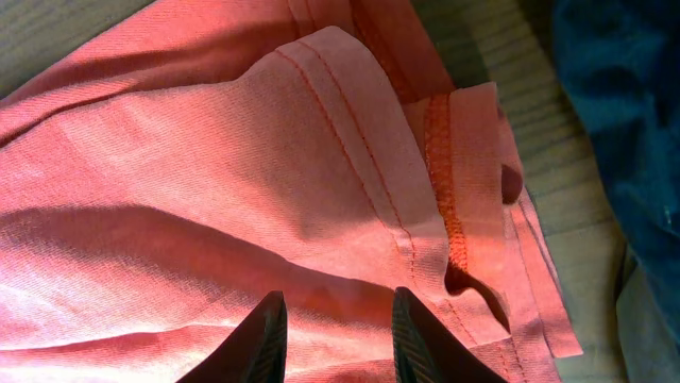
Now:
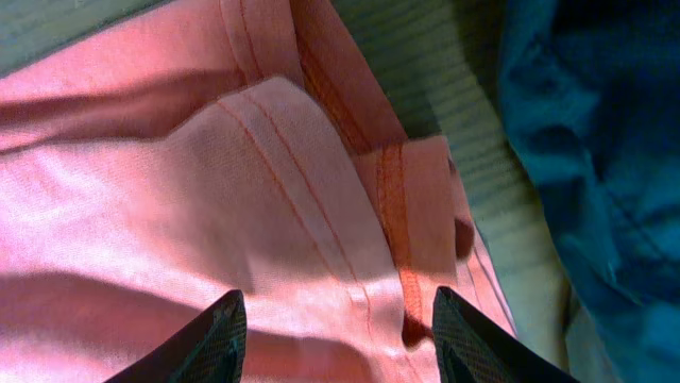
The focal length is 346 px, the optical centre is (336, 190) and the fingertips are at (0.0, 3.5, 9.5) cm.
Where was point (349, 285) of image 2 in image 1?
[395, 230]
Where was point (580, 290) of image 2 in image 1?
[631, 238]
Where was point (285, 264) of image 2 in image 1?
[334, 204]
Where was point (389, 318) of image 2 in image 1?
[433, 265]
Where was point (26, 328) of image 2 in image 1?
[114, 254]
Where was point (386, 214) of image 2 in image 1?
[432, 157]
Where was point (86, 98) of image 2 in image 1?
[160, 53]
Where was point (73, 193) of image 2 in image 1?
[151, 135]
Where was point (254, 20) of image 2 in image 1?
out of view
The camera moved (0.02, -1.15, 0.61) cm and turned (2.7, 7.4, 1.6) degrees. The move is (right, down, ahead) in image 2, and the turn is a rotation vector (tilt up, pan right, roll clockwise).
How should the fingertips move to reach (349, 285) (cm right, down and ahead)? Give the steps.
In image 1: (395, 230)
Lens distortion: small
Corrected for the turn = (395, 230) rotated by (-2.7, -7.4, -1.6) degrees = (351, 245)
Parallax in y = 245 - 285 = -40 px
Pixels from centre = 245 - 190 = 55 px
Depth = (focal length × move down - pixels from centre × move ahead) / parallax = (346 × (-1.15) - 55 × 0.61) / (-40) = (-397.9 - 33.55) / (-40) = -431.45 / (-40) = 10.8 cm
Right of the camera = (x - centre x) × depth / focal length = (349 - 336) × 10.8 / 346 = 0.4 cm
Down from the camera = (y - centre y) × depth / focal length = (285 - 190) × 10.8 / 346 = 3.0 cm
Offset = (right, down, depth) - fingertips = (0.4, 3.0, 10.8) - (0.0, 3.5, 9.5) = (0.4, -0.5, 1.3) cm
Between the fingers? maybe
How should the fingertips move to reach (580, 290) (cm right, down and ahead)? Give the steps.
In image 1: (631, 238)
Lens distortion: small
Corrected for the turn = (631, 238) rotated by (-2.7, -7.4, -1.6) degrees = (564, 243)
Parallax in y = 243 - 290 = -47 px
Pixels from centre = 243 - 190 = 53 px
Depth = (focal length × move down - pixels from centre × move ahead) / parallax = (346 × (-1.15) - 53 × 0.61) / (-47) = (-397.9 - 32.33) / (-47) = -430.23 / (-47) = 9.2 cm
Right of the camera = (x - centre x) × depth / focal length = (580 - 336) × 9.2 / 346 = 6.5 cm
Down from the camera = (y - centre y) × depth / focal length = (290 - 190) × 9.2 / 346 = 2.7 cm
Offset = (right, down, depth) - fingertips = (6.5, 2.7, 9.2) - (0.0, 3.5, 9.5) = (6.5, -0.8, -0.3) cm
Between the fingers? no
